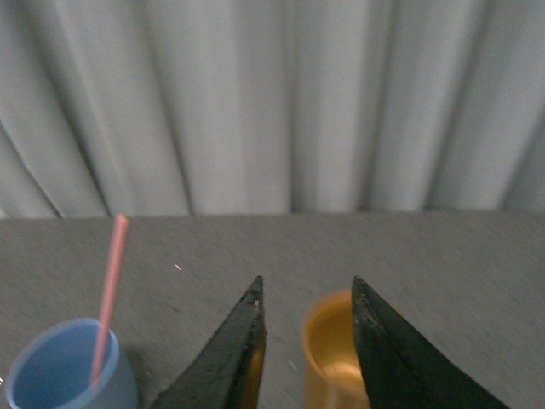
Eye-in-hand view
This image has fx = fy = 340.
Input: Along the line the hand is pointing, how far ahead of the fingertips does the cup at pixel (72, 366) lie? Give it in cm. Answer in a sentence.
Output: The forward distance from the fingertips along the gripper's axis to the cup at pixel (72, 366) is 10.9cm.
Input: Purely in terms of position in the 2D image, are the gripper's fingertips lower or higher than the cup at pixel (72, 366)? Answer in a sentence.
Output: In the 2D image, the gripper's fingertips appear higher than the cup at pixel (72, 366).
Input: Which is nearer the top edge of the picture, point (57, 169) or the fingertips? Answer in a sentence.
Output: Point (57, 169) is closer to the top edge than the fingertips.
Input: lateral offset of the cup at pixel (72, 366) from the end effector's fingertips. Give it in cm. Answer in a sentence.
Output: With respect to the gripper tips, the lateral displacement of the cup at pixel (72, 366) is 18.4cm to the left.
